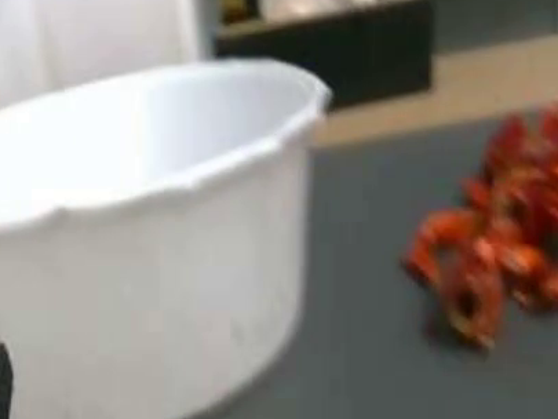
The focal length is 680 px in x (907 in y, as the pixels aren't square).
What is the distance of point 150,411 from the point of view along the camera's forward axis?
32.0cm

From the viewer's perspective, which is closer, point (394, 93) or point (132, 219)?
point (132, 219)

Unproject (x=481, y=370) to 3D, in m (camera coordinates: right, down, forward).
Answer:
(0.099, 0.060, 0.335)

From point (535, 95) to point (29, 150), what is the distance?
0.508 m

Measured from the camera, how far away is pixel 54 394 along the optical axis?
304mm

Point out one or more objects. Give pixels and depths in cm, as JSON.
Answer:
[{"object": "container", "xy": [112, 241], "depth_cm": 28.8}]

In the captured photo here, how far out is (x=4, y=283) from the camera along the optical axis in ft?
0.910

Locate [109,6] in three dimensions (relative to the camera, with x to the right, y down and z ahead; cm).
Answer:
(-22.4, -19.9, 88.2)

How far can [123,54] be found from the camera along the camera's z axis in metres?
0.896

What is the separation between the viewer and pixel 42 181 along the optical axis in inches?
18.30

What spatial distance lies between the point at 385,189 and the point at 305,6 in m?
0.312

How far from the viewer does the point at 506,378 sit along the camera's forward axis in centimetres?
32.7

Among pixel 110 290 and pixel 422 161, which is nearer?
pixel 110 290

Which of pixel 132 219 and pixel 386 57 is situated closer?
pixel 132 219

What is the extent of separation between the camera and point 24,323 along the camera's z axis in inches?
11.26

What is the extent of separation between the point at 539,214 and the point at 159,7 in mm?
603

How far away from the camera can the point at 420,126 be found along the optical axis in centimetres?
65.2

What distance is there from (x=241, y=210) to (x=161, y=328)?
56 millimetres
